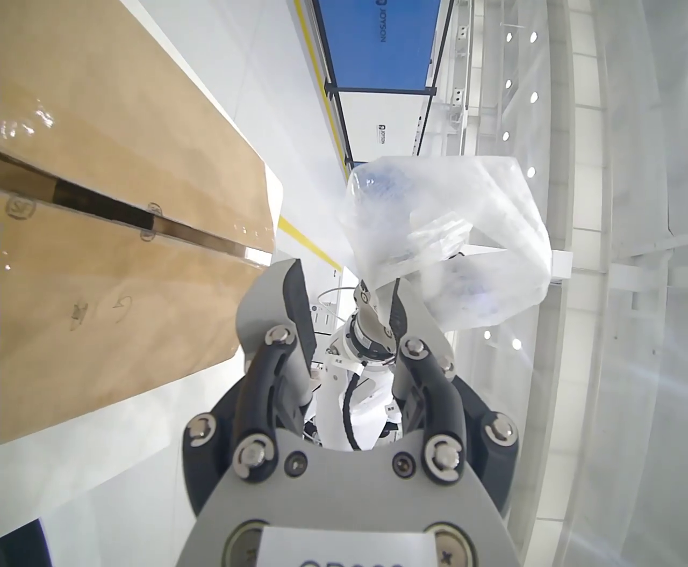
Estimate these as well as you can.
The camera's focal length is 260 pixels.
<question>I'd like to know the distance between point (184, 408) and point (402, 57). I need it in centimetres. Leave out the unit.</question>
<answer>286.8</answer>
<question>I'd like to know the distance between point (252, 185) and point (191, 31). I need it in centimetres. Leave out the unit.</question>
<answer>131.8</answer>
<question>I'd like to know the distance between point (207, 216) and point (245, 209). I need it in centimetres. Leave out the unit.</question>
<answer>6.0</answer>
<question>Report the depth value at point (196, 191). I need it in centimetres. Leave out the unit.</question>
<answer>17.9</answer>
